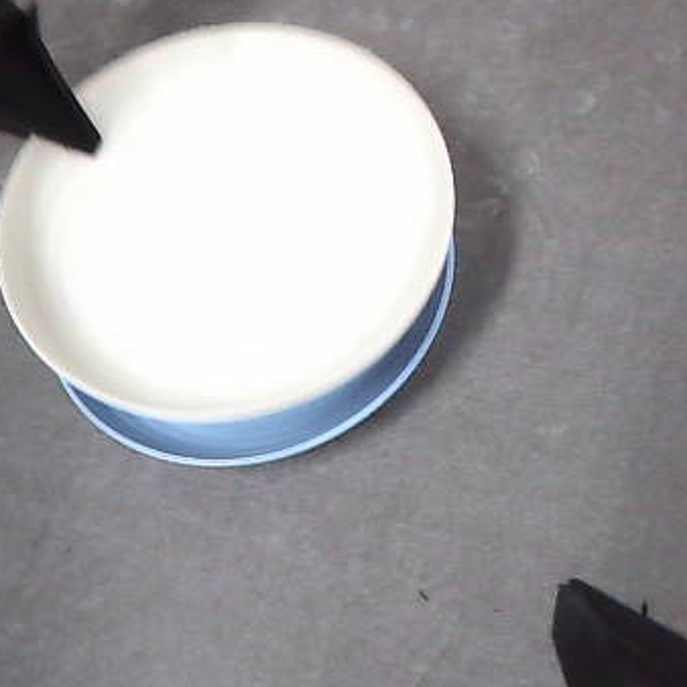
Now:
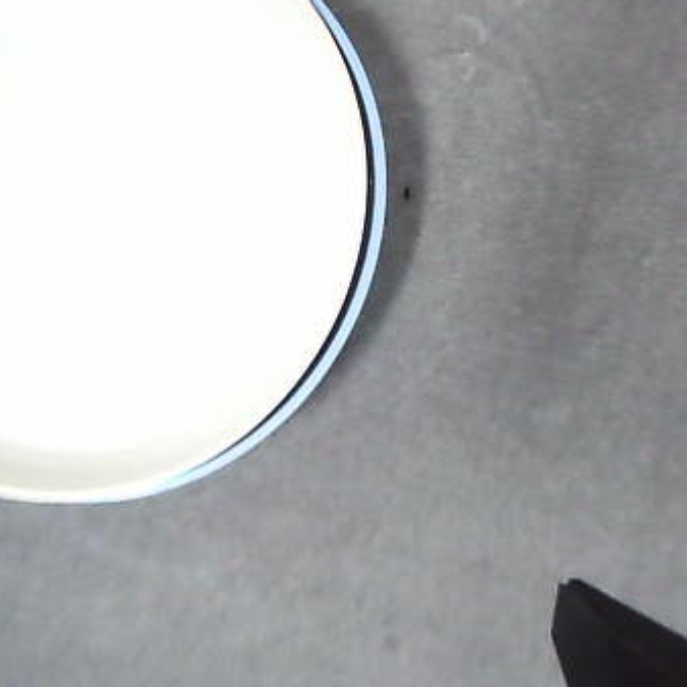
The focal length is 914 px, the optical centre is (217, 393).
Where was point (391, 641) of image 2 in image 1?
[423, 592]
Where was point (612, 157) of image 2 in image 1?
[591, 265]
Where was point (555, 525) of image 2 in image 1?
[553, 506]
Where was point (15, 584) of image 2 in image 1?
[123, 546]
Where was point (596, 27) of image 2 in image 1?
[579, 188]
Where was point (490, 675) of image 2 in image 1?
[502, 620]
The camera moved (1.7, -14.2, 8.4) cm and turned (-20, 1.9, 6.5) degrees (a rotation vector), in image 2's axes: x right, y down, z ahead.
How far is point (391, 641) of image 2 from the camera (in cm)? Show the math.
In image 1: (423, 592)
Lens distortion: small
Corrected for the turn = (423, 592) rotated by (20, -1.9, -6.5) degrees = (392, 247)
Disparity in y = 247 - 641 = -394 px
Pixels from centre = 247 - 393 = -146 px
Depth = (focal length · move down - pixels from centre · move ahead) / disparity = (914 · (-14.2) - (-146) · 8.4) / (-394) = (-12978.8 - (-1226.4)) / (-394) = -11752.4 / (-394) = 29.8 cm
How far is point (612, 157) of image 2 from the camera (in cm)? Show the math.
In image 1: (591, 265)
Lens distortion: small
Corrected for the turn = (591, 265) rotated by (20, -1.9, -6.5) degrees = (563, -135)
Disparity in y = -135 - 157 = -292 px
Pixels from centre = -135 - 393 = -528 px
Depth = (focal length · move down - pixels from centre · move ahead) / disparity = (914 · (-14.2) - (-528) · 8.4) / (-292) = (-12978.8 - (-4435.2)) / (-292) = -8543.6 / (-292) = 29.3 cm
